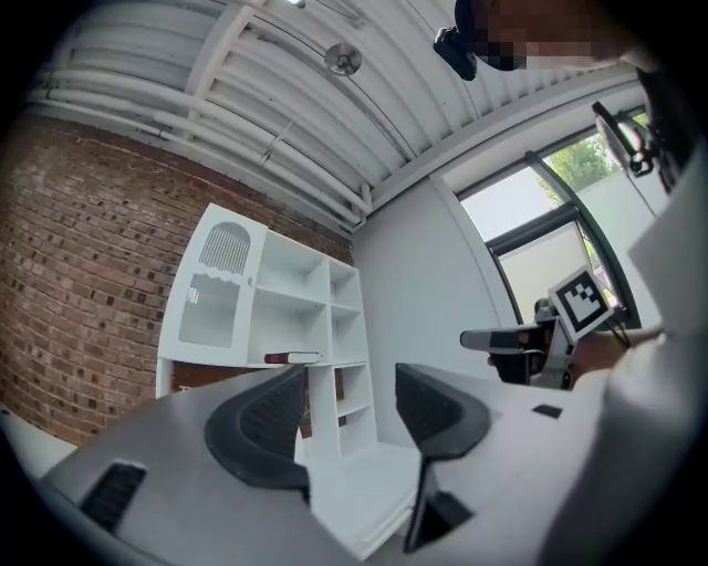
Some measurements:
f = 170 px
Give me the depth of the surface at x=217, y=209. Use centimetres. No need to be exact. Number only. 60
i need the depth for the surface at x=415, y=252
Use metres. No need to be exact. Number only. 1.35
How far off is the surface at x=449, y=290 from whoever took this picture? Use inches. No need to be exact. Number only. 42
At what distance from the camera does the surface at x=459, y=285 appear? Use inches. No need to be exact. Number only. 40
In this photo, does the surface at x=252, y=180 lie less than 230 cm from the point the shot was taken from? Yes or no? yes
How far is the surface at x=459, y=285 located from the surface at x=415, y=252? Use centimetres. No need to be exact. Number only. 47
